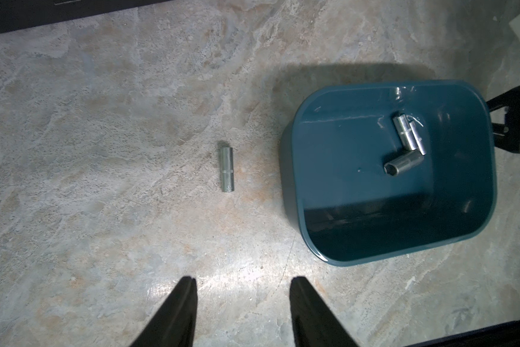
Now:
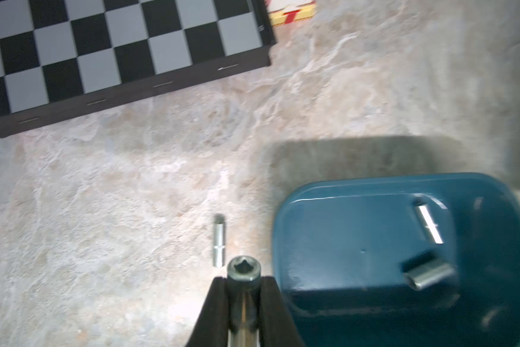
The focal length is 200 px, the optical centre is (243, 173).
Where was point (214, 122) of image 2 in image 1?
[211, 41]
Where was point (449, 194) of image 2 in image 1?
[425, 108]
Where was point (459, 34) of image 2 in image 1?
out of view
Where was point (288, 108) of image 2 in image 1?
[288, 31]
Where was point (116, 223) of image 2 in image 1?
[106, 156]
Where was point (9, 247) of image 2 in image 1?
out of view
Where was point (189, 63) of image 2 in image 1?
out of view
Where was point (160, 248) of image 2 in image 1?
[161, 180]
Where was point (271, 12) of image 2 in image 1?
out of view
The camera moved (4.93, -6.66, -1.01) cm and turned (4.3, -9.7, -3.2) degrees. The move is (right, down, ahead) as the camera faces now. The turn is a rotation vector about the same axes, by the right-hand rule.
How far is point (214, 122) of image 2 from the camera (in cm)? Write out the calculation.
Same point in image 1: (211, 41)
Lens distortion: small, but non-square pixels can throw off triangulation
Estimated depth: about 26.0 cm
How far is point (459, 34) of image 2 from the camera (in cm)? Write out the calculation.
Same point in image 1: out of view, so can't triangulate
Estimated depth: about 27.6 cm
